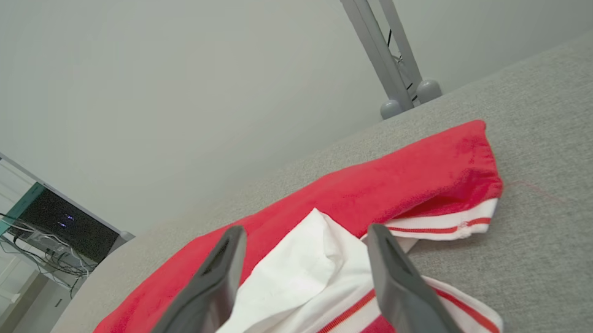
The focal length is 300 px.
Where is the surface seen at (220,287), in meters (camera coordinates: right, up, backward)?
(-0.020, -0.032, -0.077)

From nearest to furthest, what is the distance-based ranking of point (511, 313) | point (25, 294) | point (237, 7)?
point (511, 313) → point (237, 7) → point (25, 294)

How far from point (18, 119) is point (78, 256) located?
952mm

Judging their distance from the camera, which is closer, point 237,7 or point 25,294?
point 237,7

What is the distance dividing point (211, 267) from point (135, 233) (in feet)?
3.566

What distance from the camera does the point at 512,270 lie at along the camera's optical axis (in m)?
0.135

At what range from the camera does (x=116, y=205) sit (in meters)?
0.929

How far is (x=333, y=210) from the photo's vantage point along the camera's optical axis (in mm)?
186

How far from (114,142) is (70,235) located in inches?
40.35

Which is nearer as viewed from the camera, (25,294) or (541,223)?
(541,223)

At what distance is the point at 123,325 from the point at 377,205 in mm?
238

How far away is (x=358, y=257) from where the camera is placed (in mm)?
155

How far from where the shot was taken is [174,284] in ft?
0.813

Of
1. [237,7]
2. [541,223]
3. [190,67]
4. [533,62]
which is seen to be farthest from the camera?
[190,67]

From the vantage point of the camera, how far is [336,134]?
647mm

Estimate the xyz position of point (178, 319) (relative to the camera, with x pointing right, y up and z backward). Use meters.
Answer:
(-0.027, -0.035, -0.065)

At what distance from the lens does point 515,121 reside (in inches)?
8.27

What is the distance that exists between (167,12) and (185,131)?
24.2 cm

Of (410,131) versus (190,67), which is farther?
(190,67)

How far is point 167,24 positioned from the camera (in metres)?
0.562

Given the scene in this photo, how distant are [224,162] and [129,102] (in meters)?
0.236

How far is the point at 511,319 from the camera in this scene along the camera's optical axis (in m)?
0.121

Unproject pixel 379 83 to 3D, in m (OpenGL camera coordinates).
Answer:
(0.150, 0.148, -0.568)
